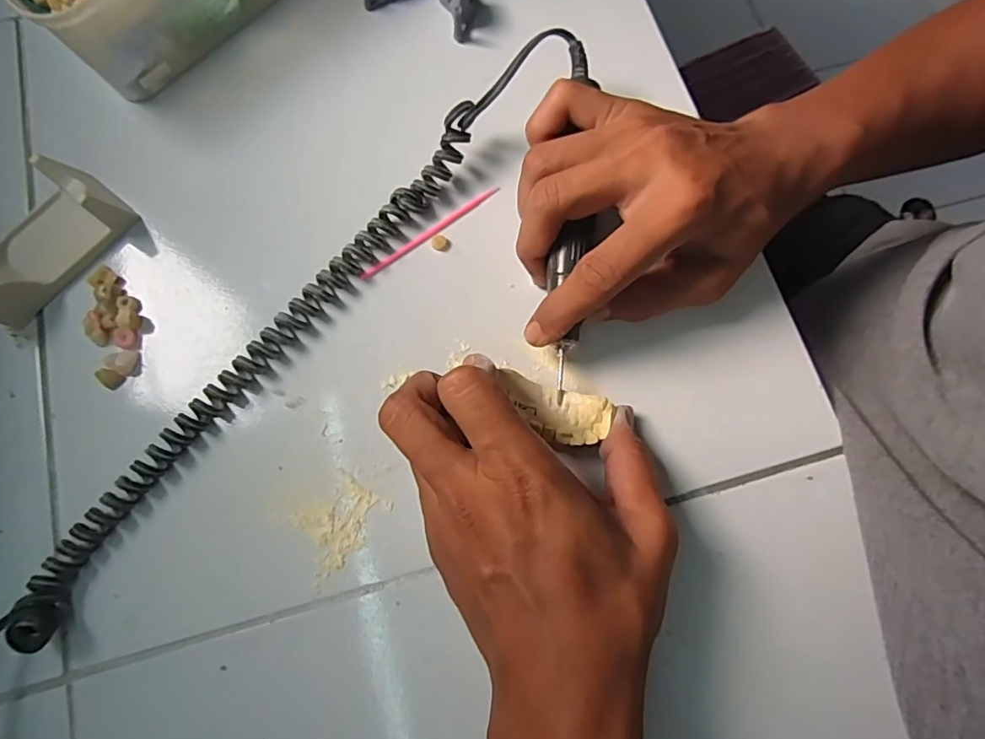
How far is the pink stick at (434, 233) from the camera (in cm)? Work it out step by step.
Opposite edges: (361, 279), (498, 188)
Real size ≈ 9.5 cm
Size in pixels = √((498 − 361)² + (279 − 188)²) = 164 px
Focal length ≈ 530 px
Distance from the camera = focal length × real size / size in pixels = 530 × 9.5 / 164 = 30.7 cm
